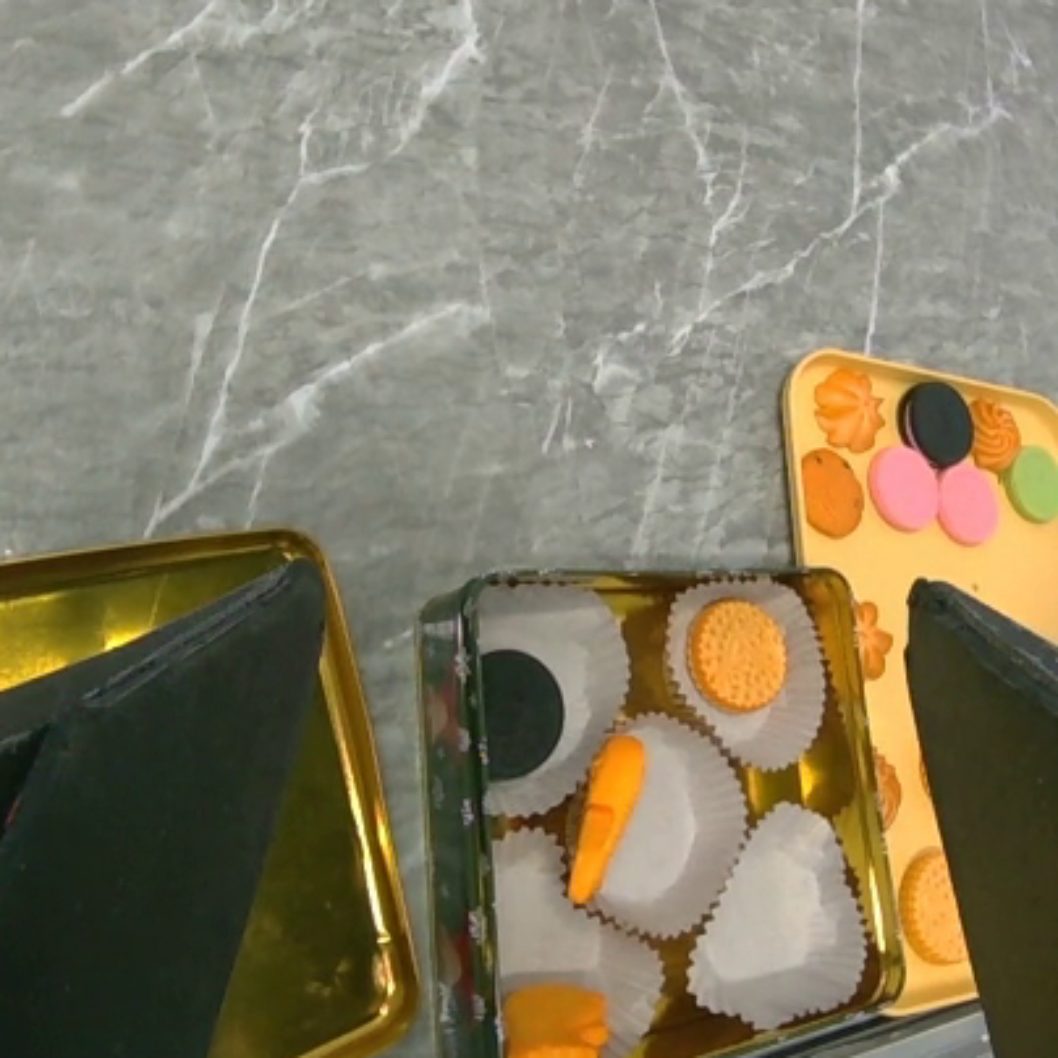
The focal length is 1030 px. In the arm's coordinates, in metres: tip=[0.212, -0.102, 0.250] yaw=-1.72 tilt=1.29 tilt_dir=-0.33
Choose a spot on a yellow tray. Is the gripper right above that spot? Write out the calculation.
Yellow tray: at (326, 991)
Going straight down, the gripper lands at: (246, 731)
Error right in the picture ≈ 0.036 m
Error up in the picture ≈ -0.080 m
Picture right, in the arm's axes = (cos(yaw), sin(yaw)) = (cos(-1.72), sin(-1.72)) = (-0.149, -0.989)
Picture up, in the arm's axes = (-sin(yaw), cos(yaw)) = (0.989, -0.149)
Move = error right × picture right + error up × picture up = 0.036 × (-0.149, -0.989) + (-0.080) × (0.989, -0.149) = (-0.084, -0.024) m
Goal = tip + move = (0.212, -0.102) + (-0.084, -0.024) = (0.128, -0.126) m
Distance to move = √((-0.084)² + (-0.024)²) = 0.087 m
Lined up (within 0.02 m)? 0.087 ≥ 0.02, so no
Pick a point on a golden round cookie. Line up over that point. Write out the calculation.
Golden round cookie: at (739, 653)
Going straight down, the gripper lands at: (246, 731)
Error right in the picture ≈ 0.190 m
Error up in the picture ≈ 0.045 m
Picture right, in the arm's axes = (cos(yaw), sin(yaw)) = (cos(-1.72), sin(-1.72)) = (-0.149, -0.989)
Picture up, in the arm's axes = (-sin(yaw), cos(yaw)) = (0.989, -0.149)
Move = error right × picture right + error up × picture up = 0.190 × (-0.149, -0.989) + 0.045 × (0.989, -0.149) = (0.016, -0.195) m
Goal = tip + move = (0.212, -0.102) + (0.016, -0.195) = (0.228, -0.297) m
Distance to move = √(0.016² + (-0.195)²) = 0.196 m
Already lined up (within 0.02 m)? 0.196 ≥ 0.02, so no
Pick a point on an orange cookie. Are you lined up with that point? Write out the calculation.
Orange cookie: at (831, 488)
Going straight down, the gripper lands at: (246, 731)
Error right in the picture ≈ 0.252 m
Error up in the picture ≈ 0.133 m
Picture right, in the arm's axes = (cos(yaw), sin(yaw)) = (cos(-1.72), sin(-1.72)) = (-0.149, -0.989)
Picture up, in the arm's axes = (-sin(yaw), cos(yaw)) = (0.989, -0.149)
Move = error right × picture right + error up × picture up = 0.252 × (-0.149, -0.989) + 0.133 × (0.989, -0.149) = (0.094, -0.269) m
Goal = tip + move = (0.212, -0.102) + (0.094, -0.269) = (0.306, -0.371) m
Distance to move = √(0.094² + (-0.269)²) = 0.285 m
Lined up (within 0.02 m)? 0.285 ≥ 0.02, so no
